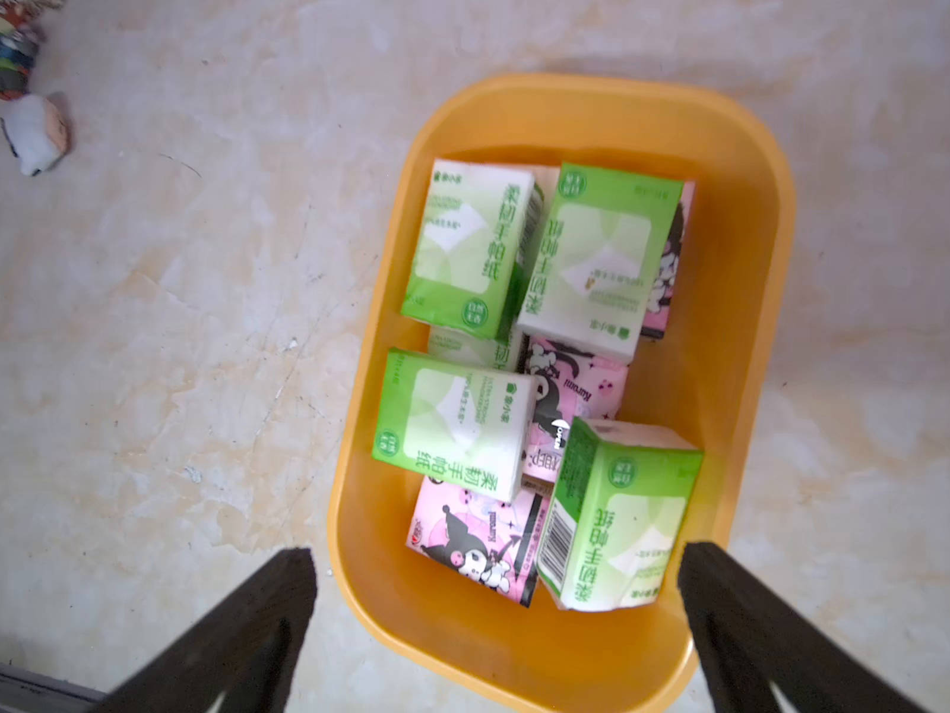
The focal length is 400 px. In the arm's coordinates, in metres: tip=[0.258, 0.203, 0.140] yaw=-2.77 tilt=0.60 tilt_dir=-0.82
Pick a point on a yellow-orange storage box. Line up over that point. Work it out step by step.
Yellow-orange storage box: pixel (770, 248)
Going straight down, the gripper lands at: (544, 482)
Offset right in the picture ≈ 0.092 m
Offset up in the picture ≈ 0.094 m
Picture right, in the arm's axes = (cos(yaw), sin(yaw)) = (cos(-2.77), sin(-2.77)) = (-0.932, -0.363)
Picture up, in the arm's axes = (-sin(yaw), cos(yaw)) = (0.363, -0.932)
Move = offset right * picture right + offset up * picture up = 0.092 * (-0.932, -0.363) + 0.094 * (0.363, -0.932) = (-0.052, -0.121) m
New position = tip + move = (0.258, 0.203) + (-0.052, -0.121) = (0.206, 0.082) m
Distance to move = sqrt((-0.052)^2 + (-0.121)^2) = 0.132 m
Lined up to begin with (within 0.02 m)? 0.132 >= 0.02, so no
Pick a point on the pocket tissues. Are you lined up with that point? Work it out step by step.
Pocket tissues: pixel (473, 248)
Going straight down, the gripper lands at: (544, 482)
Offset right in the picture ≈ -0.027 m
Offset up in the picture ≈ 0.103 m
Picture right, in the arm's axes = (cos(yaw), sin(yaw)) = (cos(-2.77), sin(-2.77)) = (-0.932, -0.363)
Picture up, in the arm's axes = (-sin(yaw), cos(yaw)) = (0.363, -0.932)
Move = offset right * picture right + offset up * picture up = -0.027 * (-0.932, -0.363) + 0.103 * (0.363, -0.932) = (0.063, -0.086) m
New position = tip + move = (0.258, 0.203) + (0.063, -0.086) = (0.321, 0.117) m
Distance to move = sqrt(0.063^2 + (-0.086)^2) = 0.107 m
Lined up (within 0.02 m)? 0.107 >= 0.02, so no
